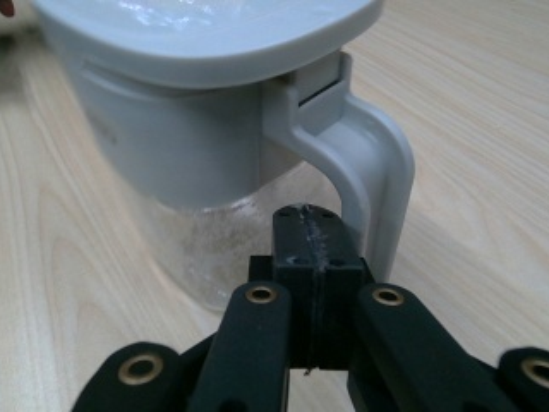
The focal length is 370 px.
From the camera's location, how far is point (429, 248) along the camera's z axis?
17.6 cm

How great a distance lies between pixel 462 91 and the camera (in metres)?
0.262

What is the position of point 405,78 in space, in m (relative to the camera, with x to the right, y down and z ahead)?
(0.096, -0.094, 0.276)

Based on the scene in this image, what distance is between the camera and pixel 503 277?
166 mm

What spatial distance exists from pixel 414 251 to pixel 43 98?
26.8 centimetres

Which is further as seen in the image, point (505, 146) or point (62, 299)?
point (505, 146)

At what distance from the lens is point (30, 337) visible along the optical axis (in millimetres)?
149

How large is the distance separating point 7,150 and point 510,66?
1.170 ft

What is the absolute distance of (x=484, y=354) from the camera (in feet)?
0.470

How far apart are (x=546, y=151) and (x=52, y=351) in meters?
0.273

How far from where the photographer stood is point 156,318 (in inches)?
6.06

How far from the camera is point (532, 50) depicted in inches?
11.80

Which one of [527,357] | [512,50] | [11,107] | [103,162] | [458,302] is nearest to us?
[527,357]

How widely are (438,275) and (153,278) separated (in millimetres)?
127

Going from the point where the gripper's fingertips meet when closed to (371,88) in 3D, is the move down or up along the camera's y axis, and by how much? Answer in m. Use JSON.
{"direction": "up", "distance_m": 0.090}

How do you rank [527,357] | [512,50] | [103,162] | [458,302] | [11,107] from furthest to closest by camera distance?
1. [512,50]
2. [11,107]
3. [103,162]
4. [458,302]
5. [527,357]

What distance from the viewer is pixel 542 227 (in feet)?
0.603

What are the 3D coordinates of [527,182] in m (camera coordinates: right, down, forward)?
(0.137, -0.013, 0.203)

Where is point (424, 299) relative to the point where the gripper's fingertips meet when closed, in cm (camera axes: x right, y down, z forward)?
(5.7, 3.3, 4.6)

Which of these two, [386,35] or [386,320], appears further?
[386,35]

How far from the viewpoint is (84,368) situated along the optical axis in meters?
0.141

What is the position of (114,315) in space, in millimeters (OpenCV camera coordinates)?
(-68, 46, 155)

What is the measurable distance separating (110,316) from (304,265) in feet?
0.370

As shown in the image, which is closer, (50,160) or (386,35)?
(50,160)

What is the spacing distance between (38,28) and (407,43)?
33.7cm

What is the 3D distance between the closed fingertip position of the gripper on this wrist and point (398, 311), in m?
0.051

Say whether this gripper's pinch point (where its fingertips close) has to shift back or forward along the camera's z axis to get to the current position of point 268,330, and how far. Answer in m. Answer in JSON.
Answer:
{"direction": "back", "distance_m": 0.051}
